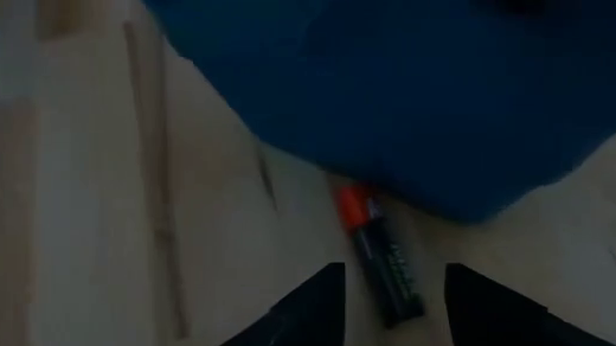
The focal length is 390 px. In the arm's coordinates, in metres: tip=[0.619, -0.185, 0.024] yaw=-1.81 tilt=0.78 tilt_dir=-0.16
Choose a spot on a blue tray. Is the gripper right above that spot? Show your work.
Blue tray: pixel (450, 96)
Going straight down, the gripper lands at: (394, 286)
Offset right in the picture ≈ 0.012 m
Offset up in the picture ≈ 0.030 m
Picture right, in the arm's axes = (cos(yaw), sin(yaw)) = (cos(-1.81), sin(-1.81)) = (-0.237, -0.972)
Picture up, in the arm's axes = (-sin(yaw), cos(yaw)) = (0.972, -0.237)
Move = offset right * picture right + offset up * picture up = 0.012 * (-0.237, -0.972) + 0.030 * (0.972, -0.237) = (0.026, -0.019) m
Target = tip + move = (0.619, -0.185) + (0.026, -0.019) = (0.645, -0.204) m
Length of the move = sqrt(0.026^2 + (-0.019)^2) = 0.032 m
Lined up (within 0.02 m)? 0.032 >= 0.02, so no
